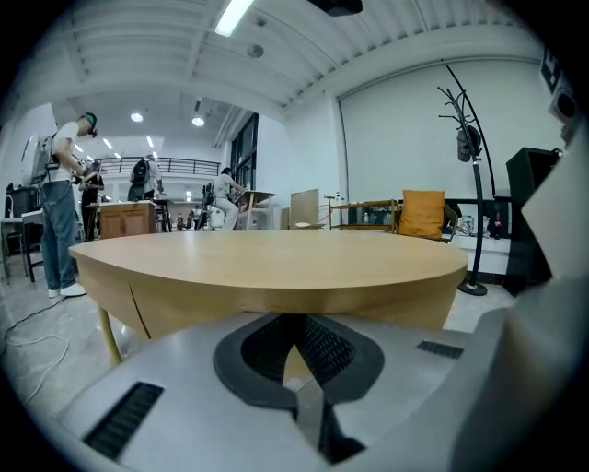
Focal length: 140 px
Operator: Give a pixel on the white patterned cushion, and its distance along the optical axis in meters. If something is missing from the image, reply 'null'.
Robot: null
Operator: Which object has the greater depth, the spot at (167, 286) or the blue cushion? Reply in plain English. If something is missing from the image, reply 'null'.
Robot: null
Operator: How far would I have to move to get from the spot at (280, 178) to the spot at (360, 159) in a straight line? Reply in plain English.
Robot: That's roughly 1.59 m.
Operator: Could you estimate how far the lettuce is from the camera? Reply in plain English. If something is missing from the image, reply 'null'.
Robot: null
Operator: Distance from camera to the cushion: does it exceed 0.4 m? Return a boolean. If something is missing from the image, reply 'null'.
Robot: True
